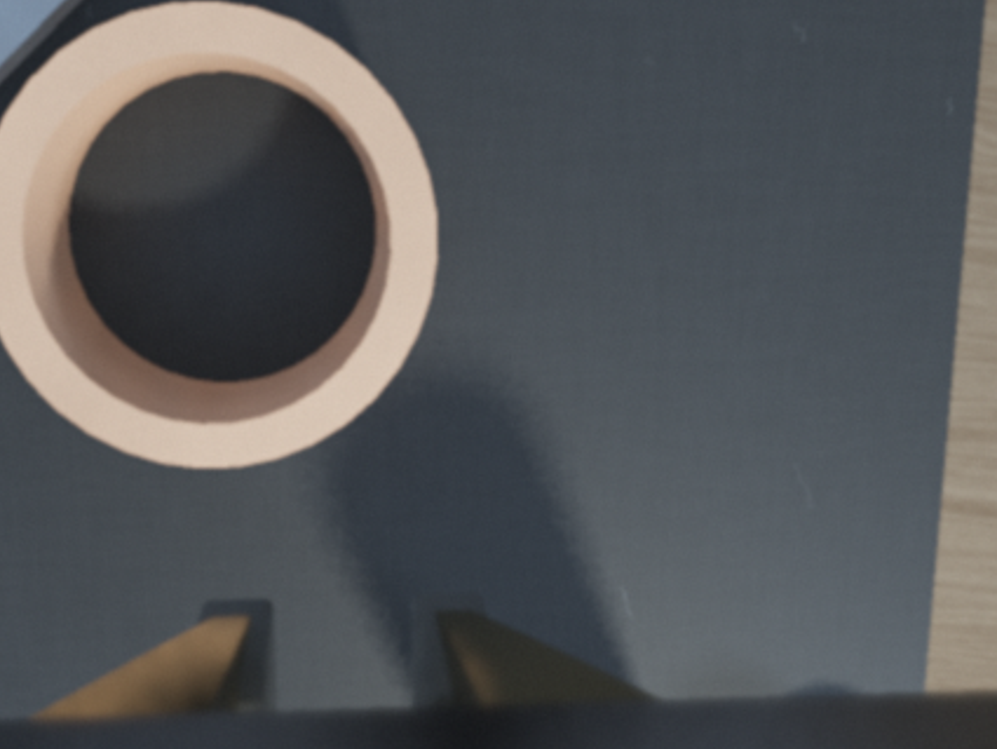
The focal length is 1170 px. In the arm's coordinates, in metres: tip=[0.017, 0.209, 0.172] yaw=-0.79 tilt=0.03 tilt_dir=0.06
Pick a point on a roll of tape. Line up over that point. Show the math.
Roll of tape: pixel (55, 294)
Going straight down, the gripper lands at: (325, 427)
Offset right in the picture ≈ -0.060 m
Offset up in the picture ≈ 0.028 m
Picture right, in the arm's axes = (cos(yaw), sin(yaw)) = (cos(-0.79), sin(-0.79)) = (0.704, -0.710)
Picture up, in the arm's axes = (-sin(yaw), cos(yaw)) = (0.710, 0.704)
Move = offset right · picture right + offset up · picture up = -0.060 · (0.704, -0.710) + 0.028 · (0.710, 0.704) = (-0.022, 0.062) m
Target = tip + move = (0.017, 0.209) + (-0.022, 0.062) = (-0.005, 0.271) m
Length of the move = √((-0.022)² + 0.062²) = 0.066 m
Lined up already (within 0.02 m)? 0.066 ≥ 0.02, so no
